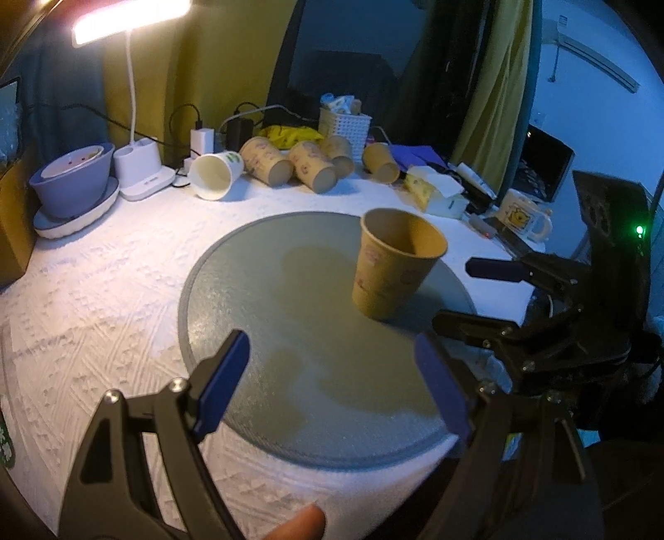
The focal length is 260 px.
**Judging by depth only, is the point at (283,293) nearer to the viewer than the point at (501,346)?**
No

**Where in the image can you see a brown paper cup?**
(394,266)

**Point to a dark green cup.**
Not in view

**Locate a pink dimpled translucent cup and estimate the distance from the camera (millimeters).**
Not in frame

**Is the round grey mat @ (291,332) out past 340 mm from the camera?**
No

